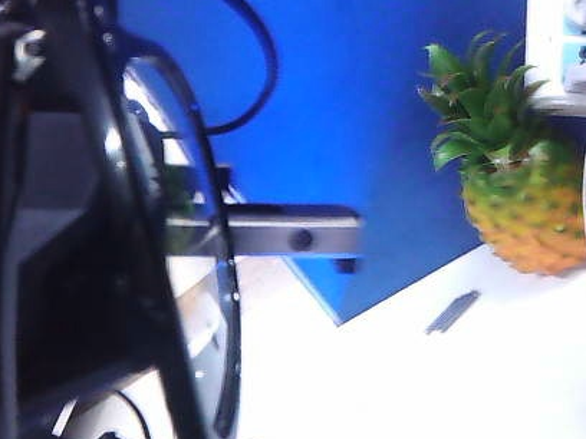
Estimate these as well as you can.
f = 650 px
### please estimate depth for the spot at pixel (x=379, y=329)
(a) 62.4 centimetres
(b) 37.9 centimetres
(a) 62.4 centimetres

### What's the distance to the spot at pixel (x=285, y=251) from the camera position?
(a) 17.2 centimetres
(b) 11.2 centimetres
(a) 17.2 centimetres

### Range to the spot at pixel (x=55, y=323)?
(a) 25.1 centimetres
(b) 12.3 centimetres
(b) 12.3 centimetres

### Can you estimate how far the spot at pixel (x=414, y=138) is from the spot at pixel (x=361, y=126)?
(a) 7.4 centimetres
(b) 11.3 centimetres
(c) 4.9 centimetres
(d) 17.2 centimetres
(c) 4.9 centimetres

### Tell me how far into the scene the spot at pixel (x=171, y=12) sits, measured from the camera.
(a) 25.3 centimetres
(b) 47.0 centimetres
(b) 47.0 centimetres

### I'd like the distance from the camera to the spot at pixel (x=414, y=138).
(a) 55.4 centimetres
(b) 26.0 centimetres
(a) 55.4 centimetres

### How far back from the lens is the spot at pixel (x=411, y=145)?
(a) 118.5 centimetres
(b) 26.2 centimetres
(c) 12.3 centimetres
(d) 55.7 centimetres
(d) 55.7 centimetres

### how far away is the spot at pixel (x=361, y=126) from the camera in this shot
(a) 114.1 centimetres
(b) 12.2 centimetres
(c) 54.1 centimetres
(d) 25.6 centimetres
(c) 54.1 centimetres

